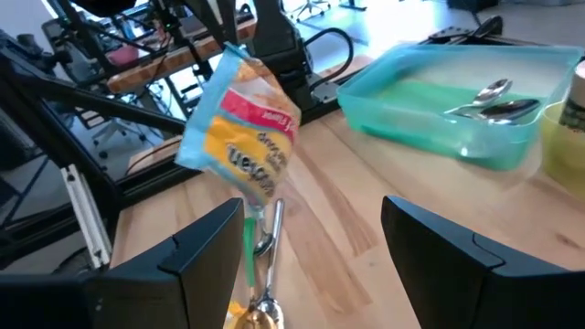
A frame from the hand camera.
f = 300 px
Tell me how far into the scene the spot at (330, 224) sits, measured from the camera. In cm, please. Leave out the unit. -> 34.7
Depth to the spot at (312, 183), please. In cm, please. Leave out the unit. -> 41.1
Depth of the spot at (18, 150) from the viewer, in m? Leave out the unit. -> 3.291
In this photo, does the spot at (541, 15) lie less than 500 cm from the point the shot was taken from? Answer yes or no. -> Yes.
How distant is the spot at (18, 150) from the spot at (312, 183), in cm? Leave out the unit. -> 421.5
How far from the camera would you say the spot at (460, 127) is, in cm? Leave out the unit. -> 33.8
